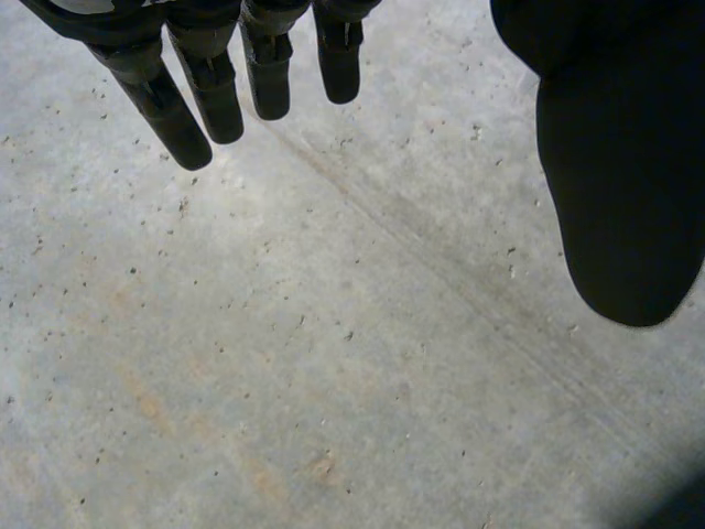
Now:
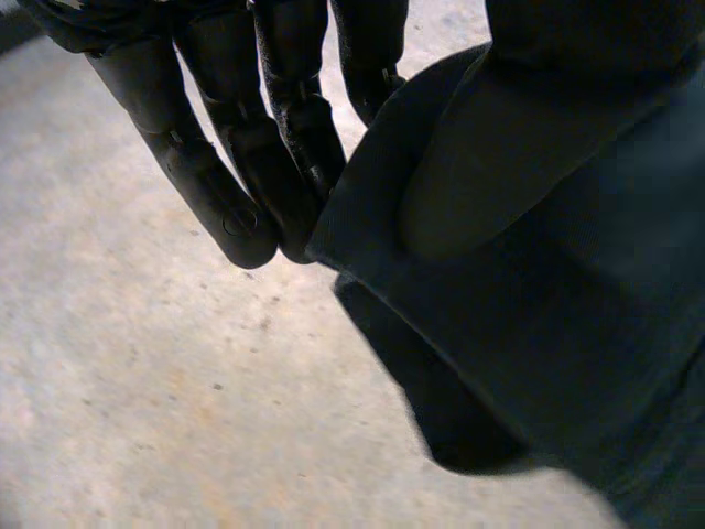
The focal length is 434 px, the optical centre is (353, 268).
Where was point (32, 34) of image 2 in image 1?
out of view
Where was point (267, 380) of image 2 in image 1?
[184, 261]
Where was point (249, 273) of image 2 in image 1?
[165, 156]
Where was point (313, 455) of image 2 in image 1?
[233, 331]
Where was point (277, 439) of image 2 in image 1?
[195, 317]
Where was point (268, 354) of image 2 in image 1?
[186, 235]
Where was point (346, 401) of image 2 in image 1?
[268, 278]
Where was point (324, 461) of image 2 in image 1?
[244, 336]
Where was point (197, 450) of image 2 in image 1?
[111, 333]
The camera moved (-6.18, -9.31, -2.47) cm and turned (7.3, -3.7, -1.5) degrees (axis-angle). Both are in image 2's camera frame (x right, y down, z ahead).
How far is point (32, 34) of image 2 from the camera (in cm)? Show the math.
Same point in image 1: out of view, so can't triangulate
Depth ~ 107.8 cm
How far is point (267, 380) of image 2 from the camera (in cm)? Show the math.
Same point in image 1: (184, 261)
Lens distortion: small
Without the rotation = (184, 261) rotated by (-7.3, 3.7, 1.5) degrees = (214, 312)
Shift in y = 312 - 380 = -68 px
Pixels from centre = 312 - 268 = 44 px
Depth = (focal length * move down - pixels from centre * move ahead) / shift = (434 * (-9.31) - 44 * (-2.47)) / (-68) = (-4040.54 - (-108.68)) / (-68) = -3931.86 / (-68) = 57.8 cm
